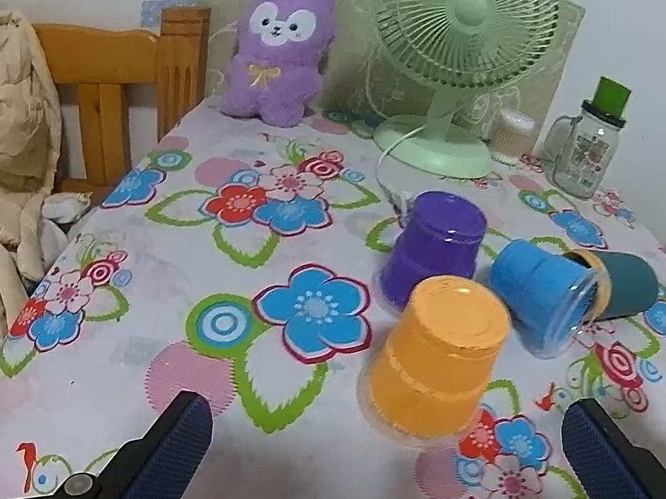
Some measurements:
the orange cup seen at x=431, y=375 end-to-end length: 9.2 centimeters
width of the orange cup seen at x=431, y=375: 5.7 centimeters
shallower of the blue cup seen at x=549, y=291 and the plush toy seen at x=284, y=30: the blue cup
